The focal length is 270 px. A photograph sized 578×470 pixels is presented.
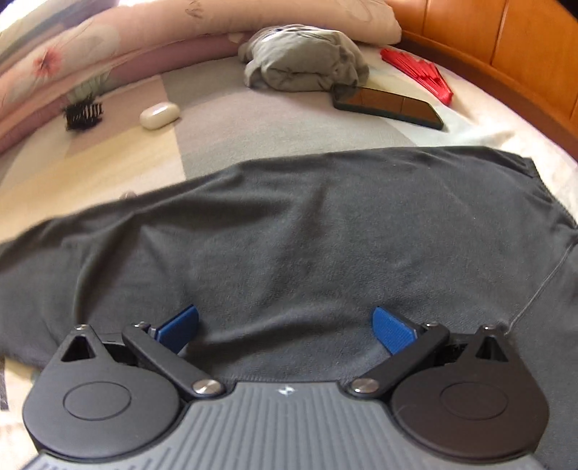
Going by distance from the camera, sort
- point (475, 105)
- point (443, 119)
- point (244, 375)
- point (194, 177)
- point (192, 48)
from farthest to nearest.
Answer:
1. point (192, 48)
2. point (475, 105)
3. point (443, 119)
4. point (194, 177)
5. point (244, 375)

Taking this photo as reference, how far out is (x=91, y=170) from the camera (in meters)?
0.24

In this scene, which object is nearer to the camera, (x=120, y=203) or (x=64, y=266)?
(x=64, y=266)

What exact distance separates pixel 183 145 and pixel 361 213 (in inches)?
7.52

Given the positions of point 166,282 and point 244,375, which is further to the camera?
point 166,282

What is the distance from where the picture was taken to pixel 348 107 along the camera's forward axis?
305 millimetres

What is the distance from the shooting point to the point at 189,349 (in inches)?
5.19

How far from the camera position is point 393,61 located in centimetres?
47.2

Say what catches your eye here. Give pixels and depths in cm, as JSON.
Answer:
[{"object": "black hair clip", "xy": [84, 113], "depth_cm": 30.6}, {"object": "white earbud case", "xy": [160, 115], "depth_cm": 28.2}]

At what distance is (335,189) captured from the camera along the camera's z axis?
20.7cm

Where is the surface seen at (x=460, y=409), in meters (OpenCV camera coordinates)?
(0.041, 0.039, 0.045)

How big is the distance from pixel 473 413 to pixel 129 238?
0.699ft

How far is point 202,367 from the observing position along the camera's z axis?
127mm

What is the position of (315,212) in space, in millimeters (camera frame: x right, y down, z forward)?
(20, -23, 190)

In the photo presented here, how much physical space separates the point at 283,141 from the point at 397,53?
502 millimetres

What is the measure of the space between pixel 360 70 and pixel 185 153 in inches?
12.21

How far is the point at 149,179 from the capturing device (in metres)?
0.22

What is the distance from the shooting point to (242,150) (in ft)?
0.80
